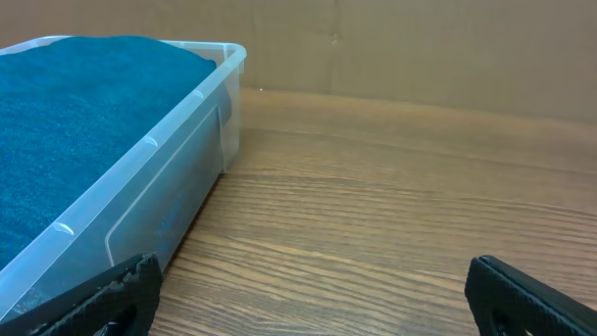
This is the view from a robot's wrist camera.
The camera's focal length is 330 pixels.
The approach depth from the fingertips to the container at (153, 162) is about 12.8 cm.
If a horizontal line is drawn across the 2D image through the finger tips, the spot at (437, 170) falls above it.
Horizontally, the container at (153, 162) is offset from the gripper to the left.
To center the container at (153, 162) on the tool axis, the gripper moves 10.9 cm left and 2.9 cm down.
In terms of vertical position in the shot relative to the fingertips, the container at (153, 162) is further up.
